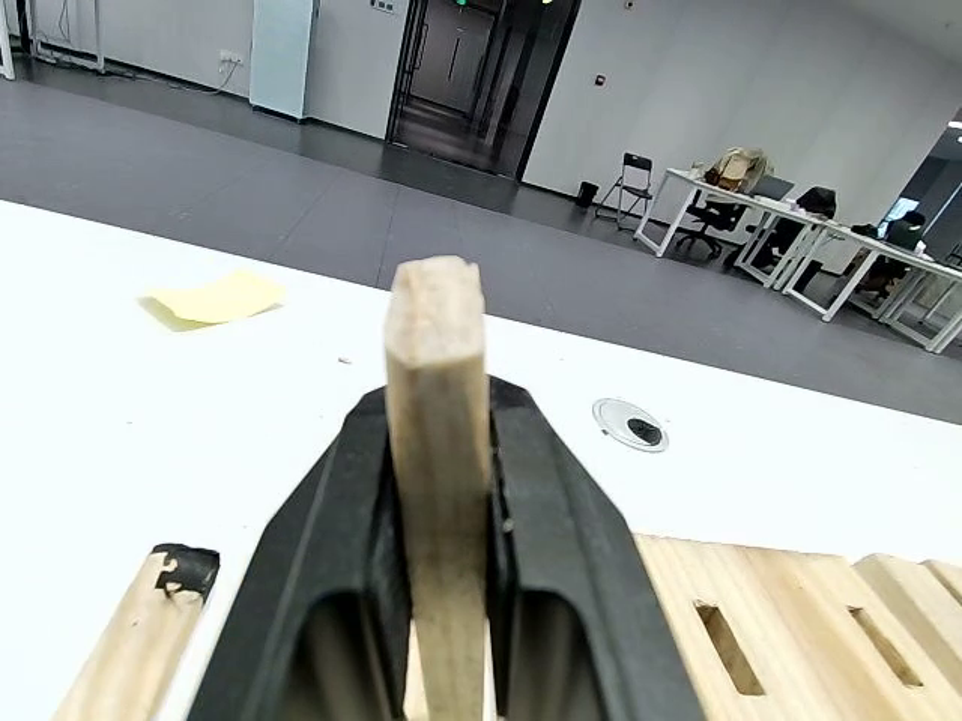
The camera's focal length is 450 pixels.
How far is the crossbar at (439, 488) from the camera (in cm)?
6.3
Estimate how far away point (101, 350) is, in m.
0.27
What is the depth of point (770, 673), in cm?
16.6
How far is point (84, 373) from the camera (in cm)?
24.9
